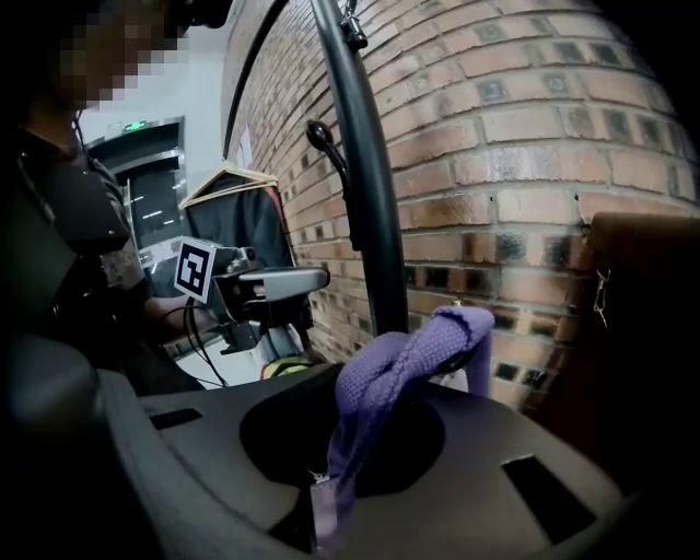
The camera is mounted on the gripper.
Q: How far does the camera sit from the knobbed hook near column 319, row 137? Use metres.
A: That's 0.102 m.
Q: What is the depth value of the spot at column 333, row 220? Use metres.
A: 0.466 m, roughly.
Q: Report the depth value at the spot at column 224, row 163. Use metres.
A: 0.533 m, roughly.
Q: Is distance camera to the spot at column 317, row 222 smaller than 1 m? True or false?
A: true
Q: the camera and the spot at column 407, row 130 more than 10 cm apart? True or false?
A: true
